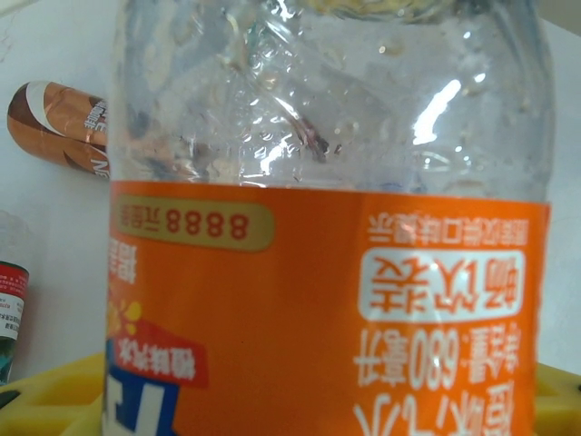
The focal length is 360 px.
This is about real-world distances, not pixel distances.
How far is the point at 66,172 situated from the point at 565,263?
414mm

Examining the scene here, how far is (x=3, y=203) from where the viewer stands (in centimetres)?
28.1

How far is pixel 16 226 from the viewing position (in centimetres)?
27.3

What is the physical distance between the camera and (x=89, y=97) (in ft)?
0.863

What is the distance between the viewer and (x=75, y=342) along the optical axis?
9.34 inches

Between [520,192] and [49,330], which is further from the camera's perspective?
[520,192]

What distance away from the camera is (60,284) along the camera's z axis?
254mm

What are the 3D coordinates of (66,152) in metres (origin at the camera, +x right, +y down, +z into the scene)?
(-0.163, -0.047, 0.257)

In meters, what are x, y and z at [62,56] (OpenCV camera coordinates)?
(-0.232, -0.163, 0.358)

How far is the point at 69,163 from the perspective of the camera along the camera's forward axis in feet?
0.878

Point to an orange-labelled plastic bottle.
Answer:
(328, 301)

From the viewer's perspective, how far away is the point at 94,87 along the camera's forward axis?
34.1cm

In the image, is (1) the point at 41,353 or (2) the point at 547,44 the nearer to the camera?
(1) the point at 41,353

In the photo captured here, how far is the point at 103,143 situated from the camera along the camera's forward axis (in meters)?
0.252

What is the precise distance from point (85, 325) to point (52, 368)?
0.101 ft

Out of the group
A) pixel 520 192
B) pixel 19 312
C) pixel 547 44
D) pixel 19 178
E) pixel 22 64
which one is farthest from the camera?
pixel 547 44

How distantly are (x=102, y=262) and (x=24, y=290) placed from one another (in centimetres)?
5.0

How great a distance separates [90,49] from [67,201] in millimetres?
181
